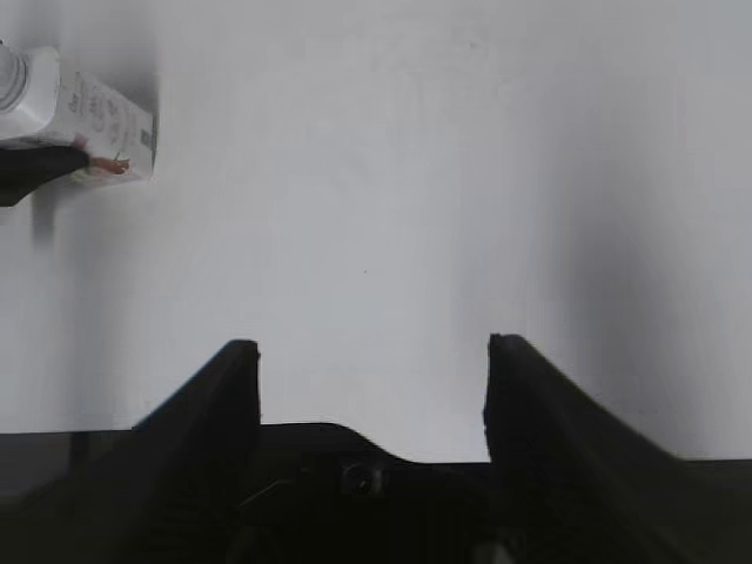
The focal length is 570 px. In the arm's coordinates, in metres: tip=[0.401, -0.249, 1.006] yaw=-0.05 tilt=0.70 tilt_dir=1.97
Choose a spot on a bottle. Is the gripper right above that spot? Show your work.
Bottle: pixel (94, 118)
Spot straight below the gripper: (502, 374)
Gap right in the image ≈ -0.239 m
Gap up in the image ≈ 0.162 m
Image right, in the arm's axes = (cos(yaw), sin(yaw)) = (cos(-0.05), sin(-0.05)) = (0.999, -0.050)
Image up, in the arm's axes = (-sin(yaw), cos(yaw)) = (0.050, 0.999)
Move = gap right · image right + gap up · image up = -0.239 · (0.999, -0.050) + 0.162 · (0.050, 0.999) = (-0.231, 0.174) m
Target = tip + move = (0.401, -0.249) + (-0.231, 0.174) = (0.170, -0.075) m
Length of the move = √((-0.231)² + 0.174²) = 0.289 m
Lined up (within 0.02 m)? 0.289 ≥ 0.02, so no
